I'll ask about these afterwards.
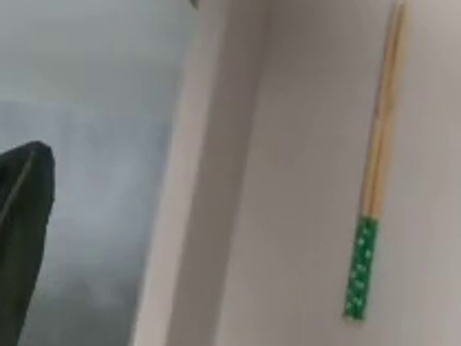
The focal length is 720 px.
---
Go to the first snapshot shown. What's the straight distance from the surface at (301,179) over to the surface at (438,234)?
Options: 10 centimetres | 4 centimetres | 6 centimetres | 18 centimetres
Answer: 10 centimetres
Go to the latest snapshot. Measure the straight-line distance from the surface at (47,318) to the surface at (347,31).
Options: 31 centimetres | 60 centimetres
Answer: 60 centimetres
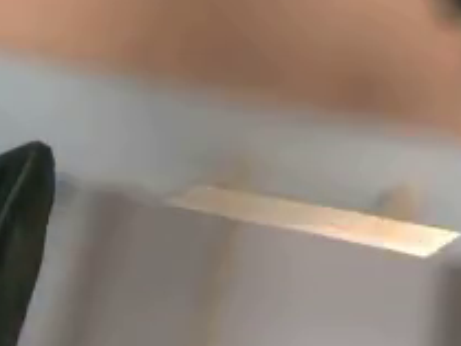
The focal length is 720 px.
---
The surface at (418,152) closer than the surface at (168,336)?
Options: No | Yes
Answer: Yes
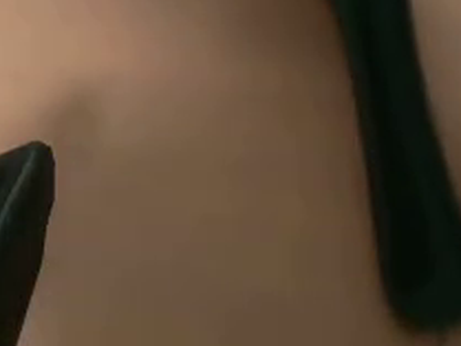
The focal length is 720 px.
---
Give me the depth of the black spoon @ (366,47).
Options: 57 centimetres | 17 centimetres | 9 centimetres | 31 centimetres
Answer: 17 centimetres
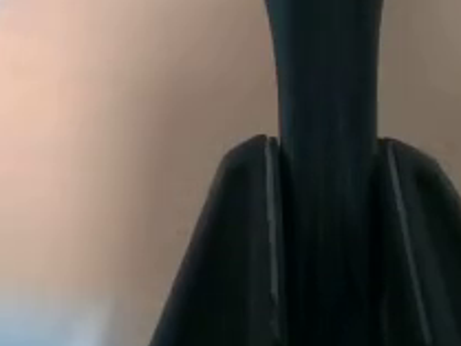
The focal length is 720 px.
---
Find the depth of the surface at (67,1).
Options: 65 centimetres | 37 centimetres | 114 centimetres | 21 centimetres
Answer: 21 centimetres
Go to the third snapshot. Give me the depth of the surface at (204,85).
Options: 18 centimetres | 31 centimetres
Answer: 18 centimetres
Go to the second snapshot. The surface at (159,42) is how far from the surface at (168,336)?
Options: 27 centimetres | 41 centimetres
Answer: 41 centimetres
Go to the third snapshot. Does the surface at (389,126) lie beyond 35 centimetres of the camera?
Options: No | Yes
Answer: No
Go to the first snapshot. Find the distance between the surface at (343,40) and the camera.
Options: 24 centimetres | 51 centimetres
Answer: 51 centimetres
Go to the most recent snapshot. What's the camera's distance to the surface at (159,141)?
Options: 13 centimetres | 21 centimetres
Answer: 21 centimetres
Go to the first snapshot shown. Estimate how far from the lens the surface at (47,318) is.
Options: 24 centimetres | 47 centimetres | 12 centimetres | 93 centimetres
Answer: 93 centimetres
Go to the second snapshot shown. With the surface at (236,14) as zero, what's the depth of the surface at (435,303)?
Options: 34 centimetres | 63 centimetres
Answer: 34 centimetres
